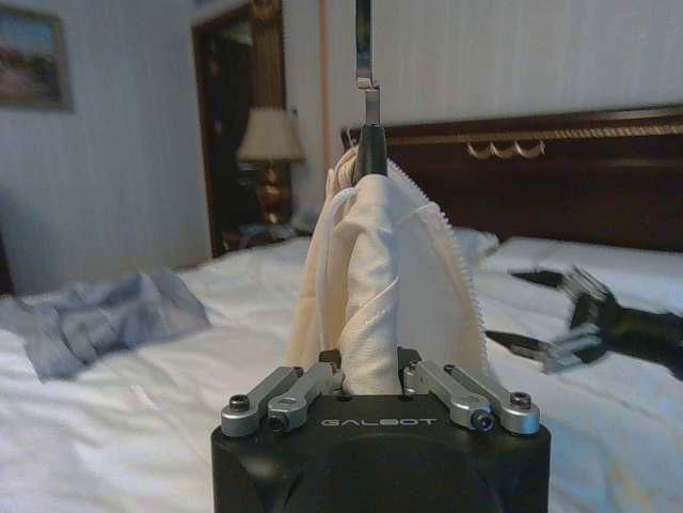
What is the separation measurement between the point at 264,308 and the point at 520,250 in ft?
3.259

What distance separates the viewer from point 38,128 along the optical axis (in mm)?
2847

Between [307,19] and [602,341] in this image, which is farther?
[307,19]

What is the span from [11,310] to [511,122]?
1.925 metres

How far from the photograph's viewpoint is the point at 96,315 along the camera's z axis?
973 mm

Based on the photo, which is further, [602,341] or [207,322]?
[207,322]

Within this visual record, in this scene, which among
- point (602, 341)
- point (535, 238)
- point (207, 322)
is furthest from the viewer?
point (535, 238)

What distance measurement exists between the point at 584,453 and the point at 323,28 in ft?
8.504

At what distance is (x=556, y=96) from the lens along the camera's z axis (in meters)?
1.747

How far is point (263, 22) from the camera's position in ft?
9.290

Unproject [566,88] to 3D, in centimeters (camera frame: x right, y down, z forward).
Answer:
(91.5, -71.6, 171.7)

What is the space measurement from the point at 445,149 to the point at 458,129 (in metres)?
0.112

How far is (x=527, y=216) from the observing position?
187.0cm

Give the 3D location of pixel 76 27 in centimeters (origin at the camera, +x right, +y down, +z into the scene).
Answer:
(-187.3, -164.4, 291.8)

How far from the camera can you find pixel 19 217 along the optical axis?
9.340 ft

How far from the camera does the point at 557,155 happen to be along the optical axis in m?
1.732

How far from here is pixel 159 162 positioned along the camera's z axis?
3487 millimetres

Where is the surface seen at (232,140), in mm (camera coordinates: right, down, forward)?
(-979, -1066, 3680)

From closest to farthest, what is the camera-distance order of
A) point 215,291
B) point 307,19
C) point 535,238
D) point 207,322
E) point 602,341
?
point 602,341 → point 207,322 → point 215,291 → point 535,238 → point 307,19

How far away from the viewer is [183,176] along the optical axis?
3.651 meters

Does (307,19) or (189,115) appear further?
(189,115)

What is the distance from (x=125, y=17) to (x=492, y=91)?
282.6cm

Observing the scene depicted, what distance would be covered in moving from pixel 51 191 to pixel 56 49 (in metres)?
0.965
